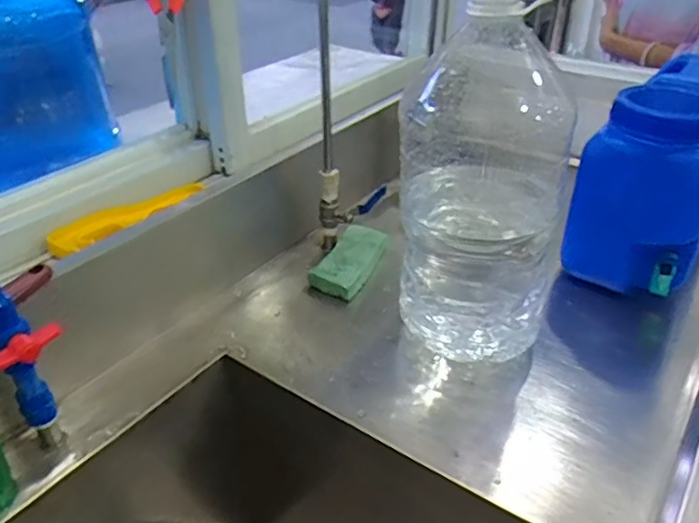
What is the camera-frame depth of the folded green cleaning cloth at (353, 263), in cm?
86.6
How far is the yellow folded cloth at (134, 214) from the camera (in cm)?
71.6
